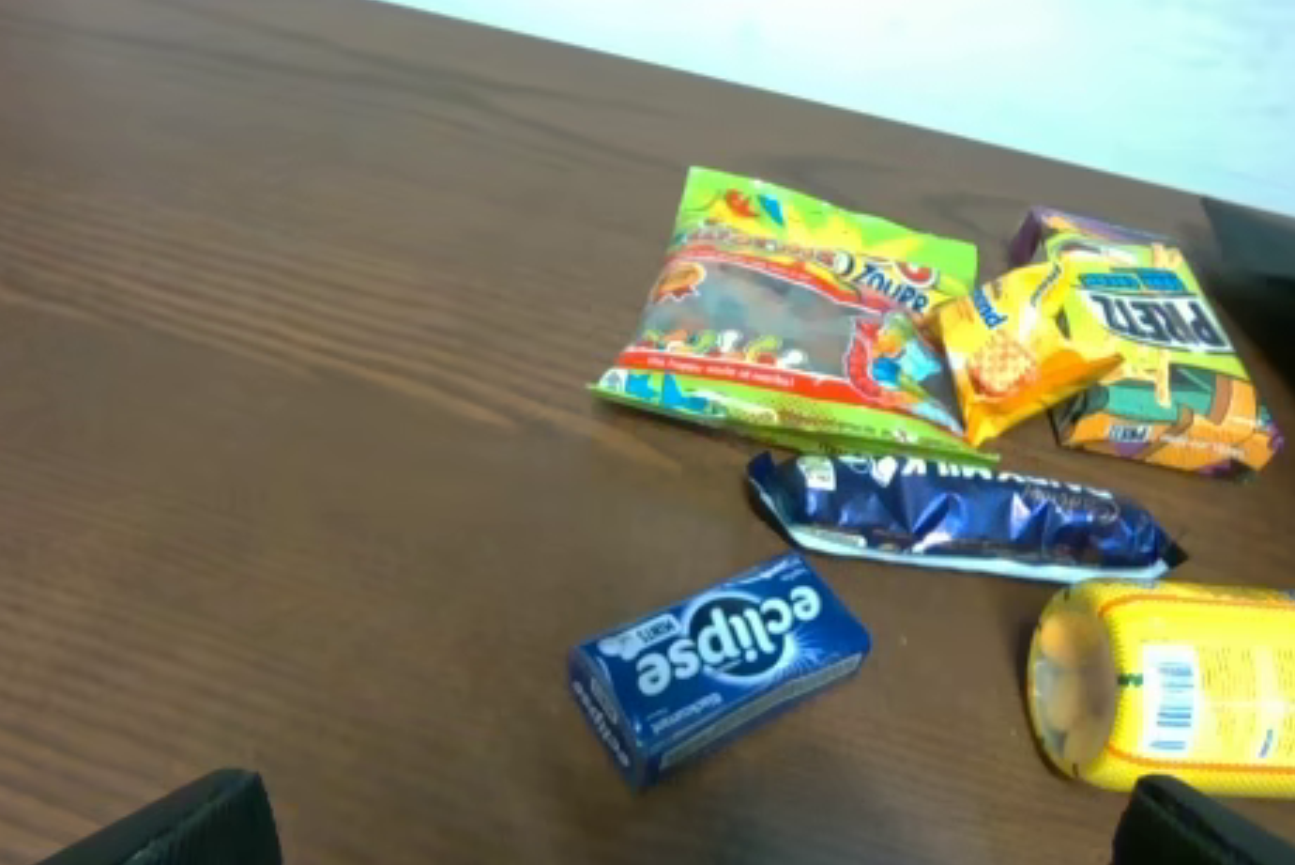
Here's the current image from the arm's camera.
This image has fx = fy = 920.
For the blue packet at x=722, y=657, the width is 0.039 m.
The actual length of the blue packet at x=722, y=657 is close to 0.078 m.
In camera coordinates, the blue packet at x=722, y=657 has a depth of 0.248 m.
